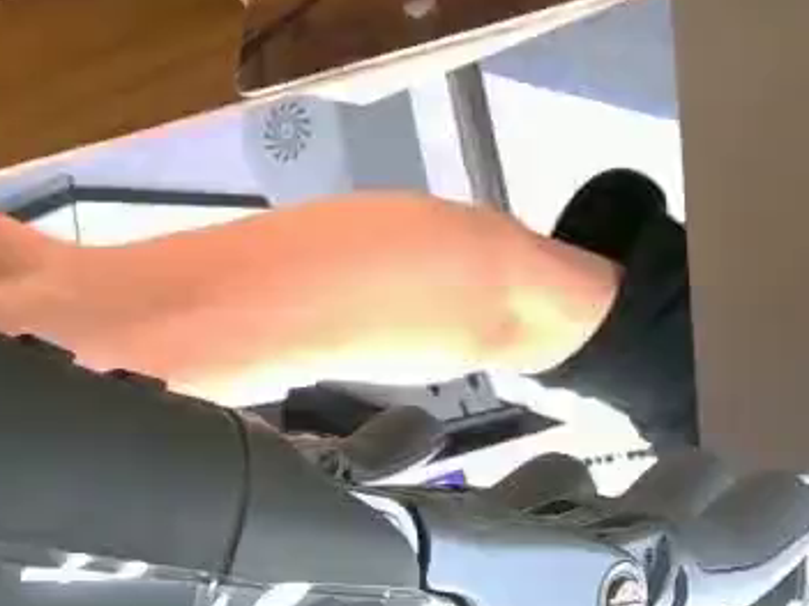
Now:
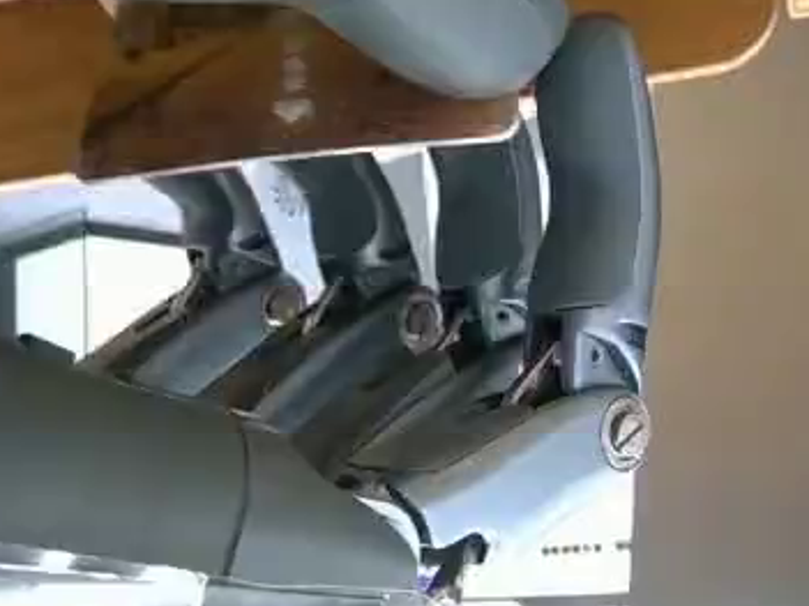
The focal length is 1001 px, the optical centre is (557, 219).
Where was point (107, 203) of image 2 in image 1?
[93, 163]
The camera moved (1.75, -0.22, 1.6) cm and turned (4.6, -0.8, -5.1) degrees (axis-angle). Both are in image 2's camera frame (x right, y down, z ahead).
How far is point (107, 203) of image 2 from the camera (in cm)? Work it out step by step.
Match in image 1: (93, 163)
Lens distortion: small
Without the rotation = (93, 163) rotated by (-4.6, 0.8, 5.1) degrees = (114, 203)
Parallax in x = 114 - 107 = 7 px, too small to triangulate
Estimated depth ≈ 317.3 cm
